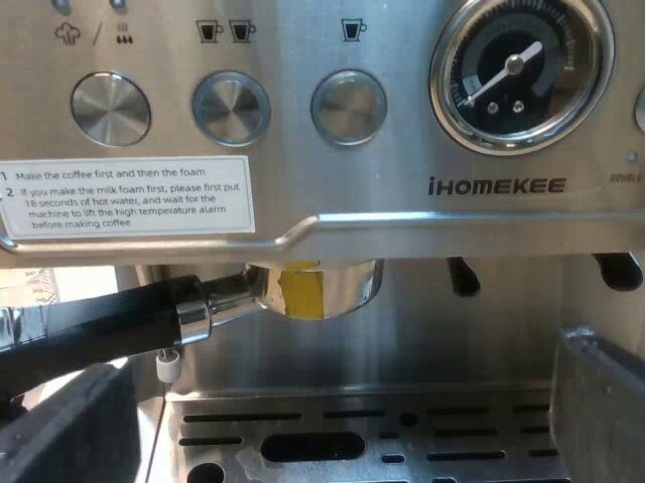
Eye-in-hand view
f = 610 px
> Estimate how far from the lens the spot at pixel (x=149, y=459) is. (Unit: cm)
32.5 cm.
> How far is the spot at pixel (x=293, y=276) from where the picture was taken? (Unit: cm)
22.3 cm.
> Where along the depth axis is the spot at pixel (x=472, y=351), counting from the camera? (Unit: cm)
35.8 cm.
> Next: depth of the spot at pixel (x=536, y=357) minus depth of the spot at pixel (x=48, y=169). (Unit: cm)
19.6 cm.
> What distance separates the spot at pixel (x=273, y=222) from the camera? (Unit: cm)
18.2 cm.
> What distance is the spot at pixel (x=146, y=146) from the camera at? (Unit: cm)
16.6 cm.
> Based on this photo, what's the distance between the spot at pixel (x=146, y=146) and the spot at pixel (x=536, y=357)? (Unit: cm)
27.7 cm.
